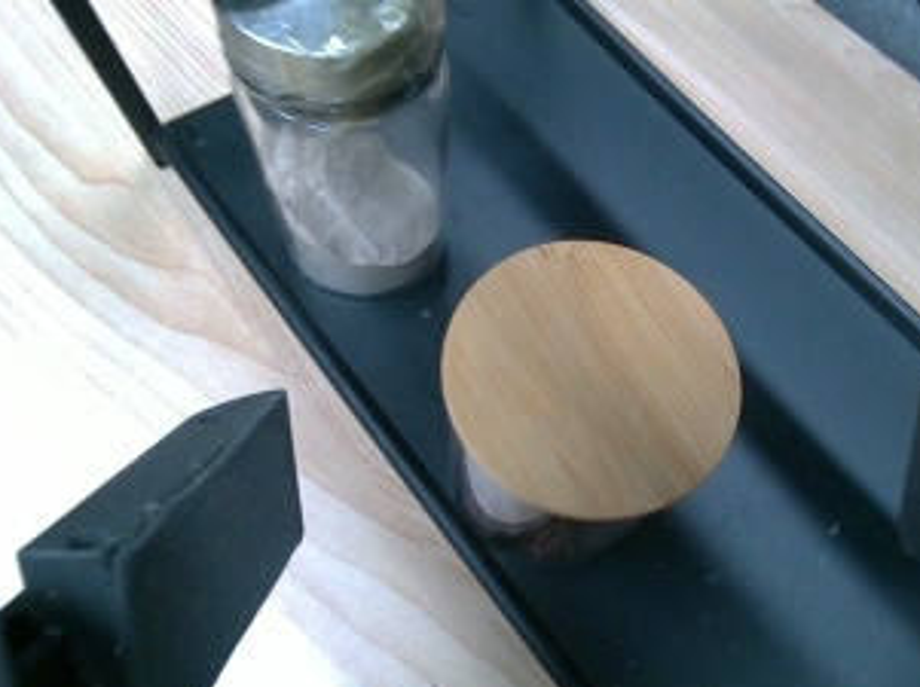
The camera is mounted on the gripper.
To stack the wooden lid on top of the jar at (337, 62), which way across the picture must the wooden lid be moved, left or right? Answer: left
If this photo were flipped vertically, which side of the jar would the wooden lid appear on, left or right? Answer: right
A graduated filter darkens the photo progressively toward its bottom edge. Which of the wooden lid or the jar gets darkened more? Answer: the wooden lid
